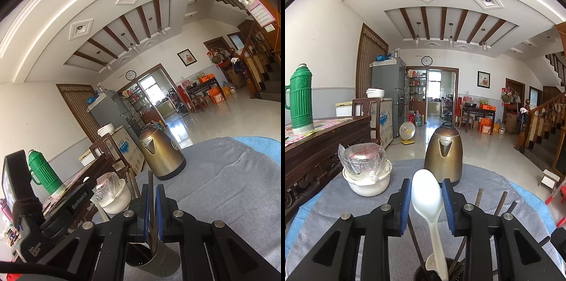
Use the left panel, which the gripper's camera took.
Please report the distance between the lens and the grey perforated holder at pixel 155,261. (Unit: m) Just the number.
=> 0.16
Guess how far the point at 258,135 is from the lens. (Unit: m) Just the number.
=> 1.16
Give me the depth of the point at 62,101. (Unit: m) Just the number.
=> 2.31
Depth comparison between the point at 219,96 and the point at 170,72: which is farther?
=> point at 170,72
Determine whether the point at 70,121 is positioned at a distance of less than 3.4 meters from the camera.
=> yes
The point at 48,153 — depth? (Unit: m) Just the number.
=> 1.56
